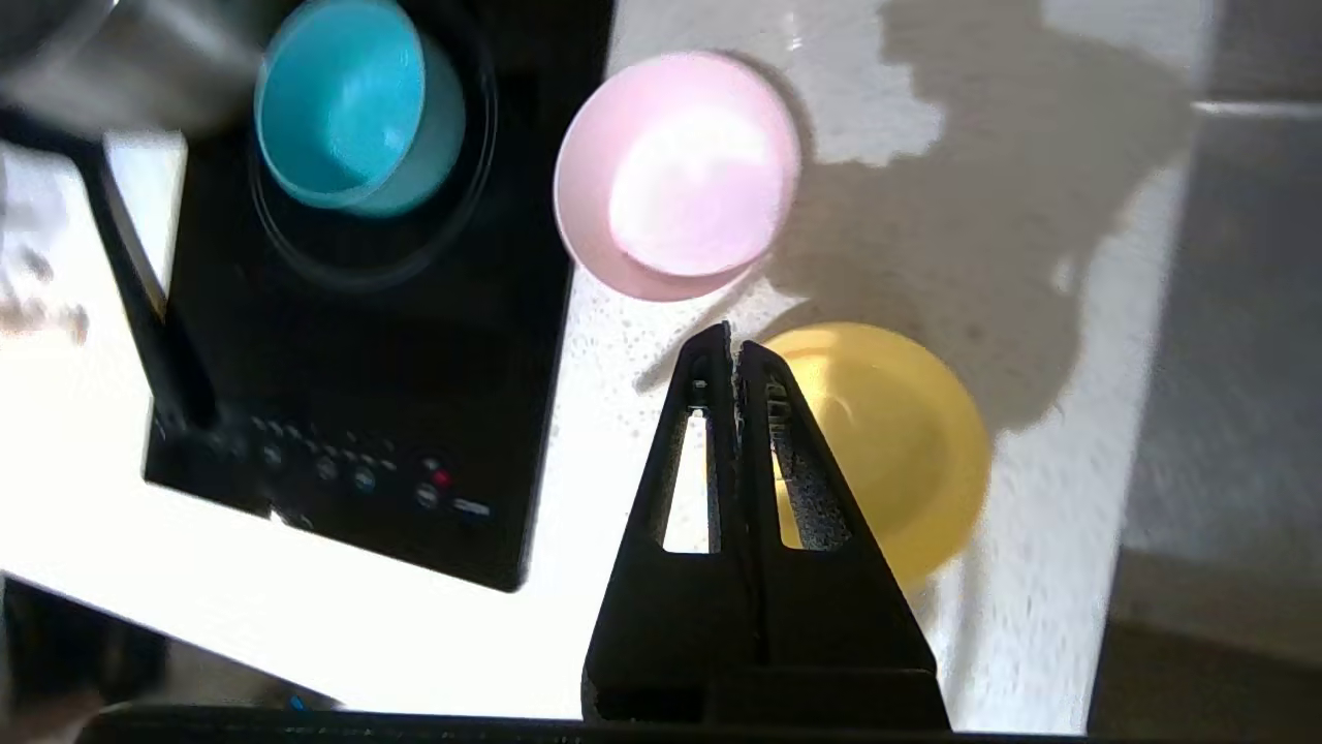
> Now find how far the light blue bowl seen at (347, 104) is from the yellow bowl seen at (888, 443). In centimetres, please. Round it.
I'd say 38 centimetres.
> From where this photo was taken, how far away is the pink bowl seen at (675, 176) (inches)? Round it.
14 inches, roughly.
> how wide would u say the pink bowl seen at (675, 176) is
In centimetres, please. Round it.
About 12 centimetres across.
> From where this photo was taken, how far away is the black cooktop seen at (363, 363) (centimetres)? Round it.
Depth: 42 centimetres.
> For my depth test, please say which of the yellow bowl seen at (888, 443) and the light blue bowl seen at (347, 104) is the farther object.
The light blue bowl, I'd say.
